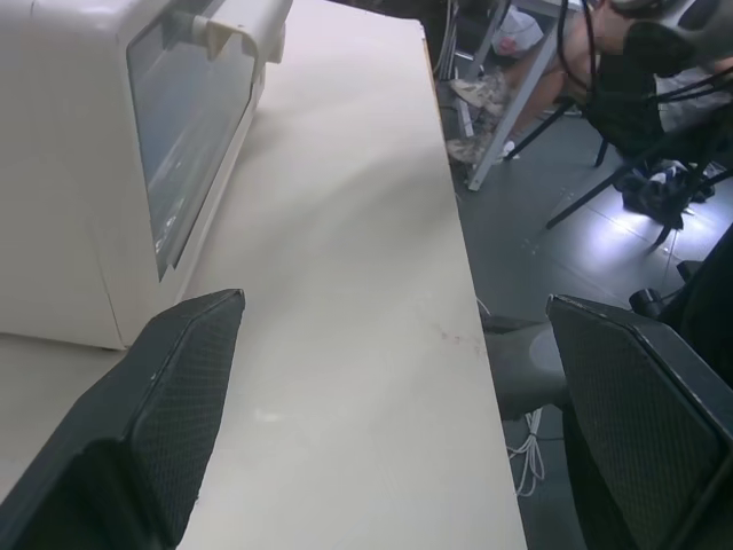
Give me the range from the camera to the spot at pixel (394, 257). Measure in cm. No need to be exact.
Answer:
Somewhere near 34 cm.
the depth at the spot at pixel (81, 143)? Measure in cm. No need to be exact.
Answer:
It's roughly 15 cm from the lens.
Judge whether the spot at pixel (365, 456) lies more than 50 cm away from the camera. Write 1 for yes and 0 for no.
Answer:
0
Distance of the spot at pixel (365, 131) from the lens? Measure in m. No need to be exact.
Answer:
Approximately 0.44 m.
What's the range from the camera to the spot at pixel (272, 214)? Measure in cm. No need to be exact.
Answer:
The depth is 34 cm.
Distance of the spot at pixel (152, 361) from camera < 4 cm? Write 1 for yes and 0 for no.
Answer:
0
